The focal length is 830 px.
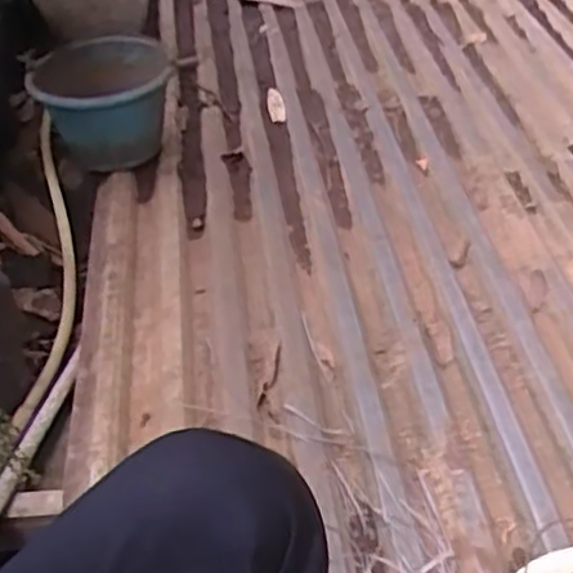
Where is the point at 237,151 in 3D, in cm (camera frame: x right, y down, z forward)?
(-8.6, -23.6, 145.7)

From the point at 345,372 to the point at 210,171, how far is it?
498mm

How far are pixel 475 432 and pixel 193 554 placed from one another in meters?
0.698

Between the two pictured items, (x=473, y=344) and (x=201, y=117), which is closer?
(x=473, y=344)

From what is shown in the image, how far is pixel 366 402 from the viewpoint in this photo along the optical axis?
1.037 meters

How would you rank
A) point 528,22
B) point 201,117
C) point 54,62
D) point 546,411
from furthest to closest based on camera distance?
point 528,22, point 201,117, point 54,62, point 546,411

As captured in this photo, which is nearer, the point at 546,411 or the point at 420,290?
the point at 546,411

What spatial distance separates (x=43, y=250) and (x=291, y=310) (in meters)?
0.452

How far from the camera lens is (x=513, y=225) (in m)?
1.363

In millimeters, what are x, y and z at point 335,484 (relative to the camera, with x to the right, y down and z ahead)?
(56, 227, 941)

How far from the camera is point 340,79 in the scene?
5.502 ft

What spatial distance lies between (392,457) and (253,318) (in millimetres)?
288

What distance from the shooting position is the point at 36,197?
1.330m

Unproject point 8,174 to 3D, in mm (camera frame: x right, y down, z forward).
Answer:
(-451, -182, 1326)

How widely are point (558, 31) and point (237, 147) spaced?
100.4 centimetres

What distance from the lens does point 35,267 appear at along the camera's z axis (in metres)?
1.327

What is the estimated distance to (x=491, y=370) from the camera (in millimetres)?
1110

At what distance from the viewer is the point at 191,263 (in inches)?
49.95

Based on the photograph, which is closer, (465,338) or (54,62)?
(465,338)

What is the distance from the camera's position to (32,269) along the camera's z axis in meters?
1.324

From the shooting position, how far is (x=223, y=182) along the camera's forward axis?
1404 millimetres

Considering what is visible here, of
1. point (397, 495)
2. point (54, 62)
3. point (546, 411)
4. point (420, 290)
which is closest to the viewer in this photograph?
point (397, 495)

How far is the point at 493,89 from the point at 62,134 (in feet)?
2.944
